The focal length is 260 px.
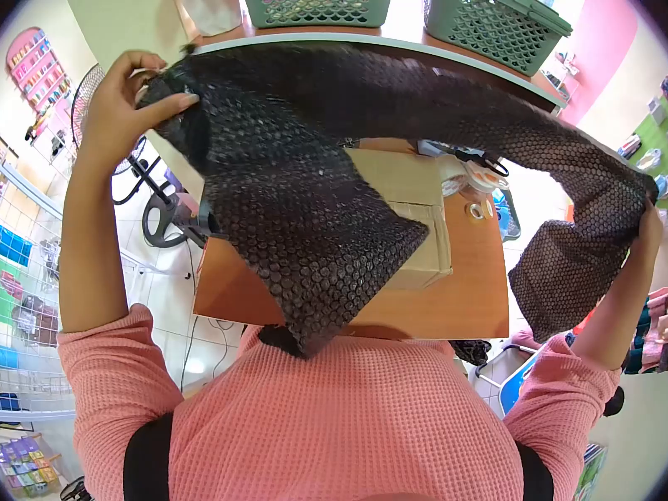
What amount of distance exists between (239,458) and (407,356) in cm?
21.2

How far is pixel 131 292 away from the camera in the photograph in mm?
876

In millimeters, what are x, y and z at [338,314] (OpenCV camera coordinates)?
(4, 62, 242)

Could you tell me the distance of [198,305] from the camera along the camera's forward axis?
40.8 cm

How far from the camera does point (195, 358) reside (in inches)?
38.77

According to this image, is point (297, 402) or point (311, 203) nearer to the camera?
point (297, 402)

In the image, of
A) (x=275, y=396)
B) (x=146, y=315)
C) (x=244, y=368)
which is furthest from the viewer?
(x=146, y=315)

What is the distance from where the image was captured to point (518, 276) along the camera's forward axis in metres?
0.514

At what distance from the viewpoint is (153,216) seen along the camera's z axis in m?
1.233

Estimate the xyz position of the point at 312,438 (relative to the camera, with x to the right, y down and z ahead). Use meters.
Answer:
(-0.016, 0.149, 0.164)

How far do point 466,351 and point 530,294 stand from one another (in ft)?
0.781

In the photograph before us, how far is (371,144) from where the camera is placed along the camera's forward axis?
1.867 feet

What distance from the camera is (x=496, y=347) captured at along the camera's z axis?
107.0 cm

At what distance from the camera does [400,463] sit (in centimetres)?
14.4

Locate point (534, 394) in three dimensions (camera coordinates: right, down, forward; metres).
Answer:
(0.295, 0.205, 0.241)

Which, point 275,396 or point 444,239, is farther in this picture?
point 444,239

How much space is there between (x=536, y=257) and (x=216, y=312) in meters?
0.674

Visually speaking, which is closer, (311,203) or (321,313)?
(321,313)

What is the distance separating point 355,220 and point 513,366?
4.103ft

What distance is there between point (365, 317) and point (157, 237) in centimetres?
129.1

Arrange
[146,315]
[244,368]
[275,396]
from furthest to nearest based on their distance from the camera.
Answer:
1. [146,315]
2. [244,368]
3. [275,396]

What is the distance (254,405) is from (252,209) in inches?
7.37

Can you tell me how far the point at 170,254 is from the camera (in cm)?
116.1
